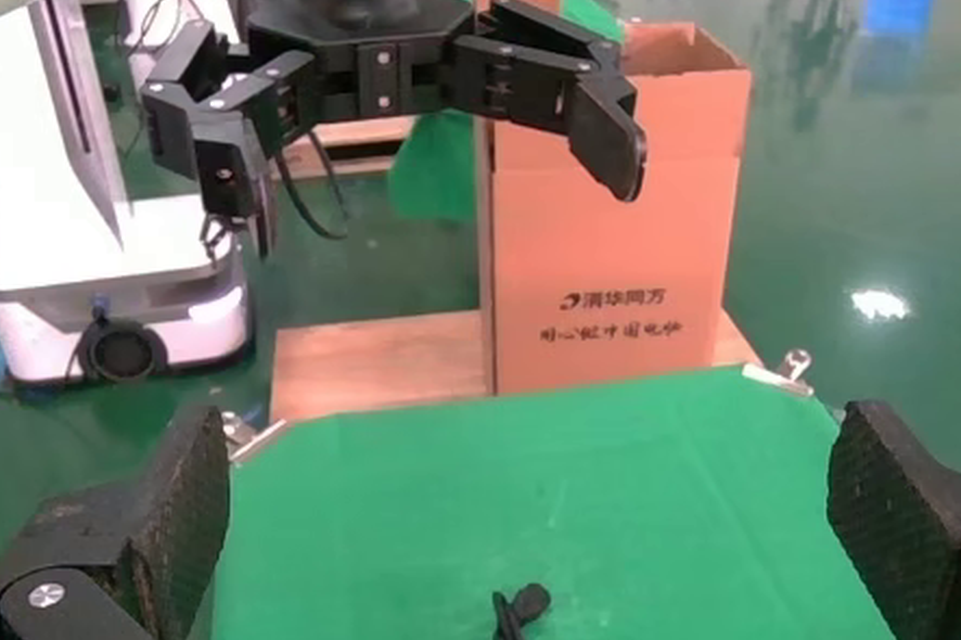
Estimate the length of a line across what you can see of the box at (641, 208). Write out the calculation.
Real size ≈ 42.1 cm
Endpoints: (482, 208), (734, 208)
Size in pixels = 734 − 482 = 252 px
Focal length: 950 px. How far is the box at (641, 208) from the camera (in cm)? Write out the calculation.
Depth = focal length × real size ÷ size in pixels = 950 × 42.1 ÷ 252 = 158.7 cm
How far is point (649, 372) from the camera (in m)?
1.769
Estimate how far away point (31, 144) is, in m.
2.076
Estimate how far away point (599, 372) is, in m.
1.767
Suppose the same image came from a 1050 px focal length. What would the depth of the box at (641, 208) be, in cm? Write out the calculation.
Depth = focal length × real size ÷ size in pixels = 1050 × 42.1 ÷ 252 = 175.4 cm
